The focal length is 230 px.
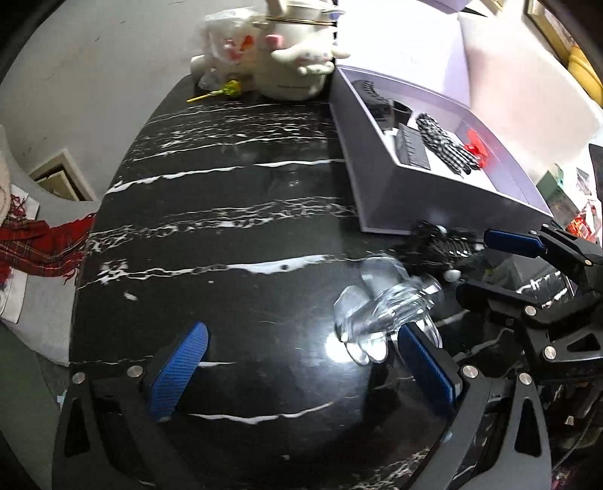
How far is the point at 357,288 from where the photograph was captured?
0.444 feet

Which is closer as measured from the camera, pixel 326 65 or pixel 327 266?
pixel 327 266

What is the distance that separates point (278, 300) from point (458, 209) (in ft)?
0.45

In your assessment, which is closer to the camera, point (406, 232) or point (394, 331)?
point (394, 331)

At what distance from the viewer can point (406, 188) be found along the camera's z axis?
0.12m

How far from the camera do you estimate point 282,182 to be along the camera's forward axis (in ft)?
0.57

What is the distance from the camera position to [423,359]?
8.0 cm

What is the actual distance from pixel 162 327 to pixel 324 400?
97mm

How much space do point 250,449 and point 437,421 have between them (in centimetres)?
10.8

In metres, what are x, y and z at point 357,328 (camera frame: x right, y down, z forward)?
(0.031, 0.040, 0.120)

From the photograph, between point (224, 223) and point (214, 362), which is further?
point (224, 223)

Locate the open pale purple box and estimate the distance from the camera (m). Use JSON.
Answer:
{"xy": [381, 189], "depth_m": 0.129}

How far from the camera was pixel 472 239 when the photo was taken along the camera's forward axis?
0.14 m

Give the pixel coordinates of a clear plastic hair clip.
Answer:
(381, 317)

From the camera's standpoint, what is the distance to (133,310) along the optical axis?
0.11m

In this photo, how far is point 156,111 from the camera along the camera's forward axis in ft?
0.80

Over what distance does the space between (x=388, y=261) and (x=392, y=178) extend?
5.5 cm

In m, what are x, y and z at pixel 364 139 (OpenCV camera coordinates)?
(0.047, -0.085, 0.151)

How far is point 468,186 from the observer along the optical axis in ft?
0.38
